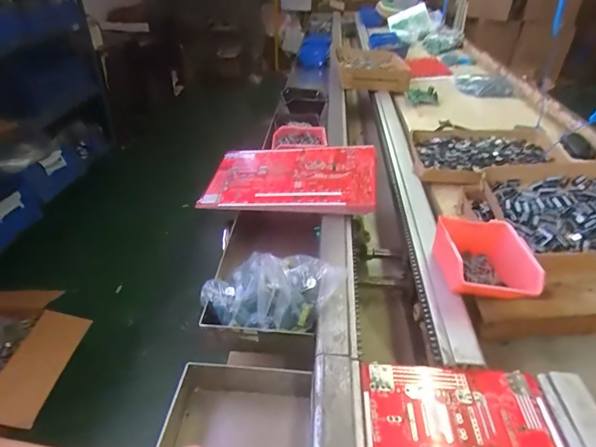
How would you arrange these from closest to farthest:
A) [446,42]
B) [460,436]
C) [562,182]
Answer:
[460,436]
[562,182]
[446,42]

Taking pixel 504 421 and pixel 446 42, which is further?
pixel 446 42

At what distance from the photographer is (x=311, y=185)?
2.406 ft

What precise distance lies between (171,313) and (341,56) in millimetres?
1105

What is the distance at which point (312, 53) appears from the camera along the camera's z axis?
5.028 ft

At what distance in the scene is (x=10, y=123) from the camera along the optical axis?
154.9 centimetres

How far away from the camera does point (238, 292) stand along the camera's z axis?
0.522 meters

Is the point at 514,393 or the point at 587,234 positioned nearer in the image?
the point at 514,393

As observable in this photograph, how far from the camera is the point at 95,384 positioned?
4.347 ft

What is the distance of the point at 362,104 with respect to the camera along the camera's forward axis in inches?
58.09

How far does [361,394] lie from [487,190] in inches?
17.89

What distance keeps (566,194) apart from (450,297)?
12.52 inches

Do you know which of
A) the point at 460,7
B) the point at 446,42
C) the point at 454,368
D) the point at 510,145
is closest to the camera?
the point at 454,368

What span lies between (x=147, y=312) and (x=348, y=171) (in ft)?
3.598

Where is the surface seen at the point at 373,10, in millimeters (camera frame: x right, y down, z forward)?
(400, -1129, 2112)

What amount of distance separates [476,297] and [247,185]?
1.431ft

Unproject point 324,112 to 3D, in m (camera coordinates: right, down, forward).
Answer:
(0.078, -0.322, 1.153)

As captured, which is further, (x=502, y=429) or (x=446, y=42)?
(x=446, y=42)

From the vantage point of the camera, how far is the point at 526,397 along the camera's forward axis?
0.439 metres

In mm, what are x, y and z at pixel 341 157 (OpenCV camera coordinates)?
(86, -129, 782)

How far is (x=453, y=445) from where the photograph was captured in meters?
0.397

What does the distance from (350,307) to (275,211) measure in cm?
26.1

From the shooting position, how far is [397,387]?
0.449m
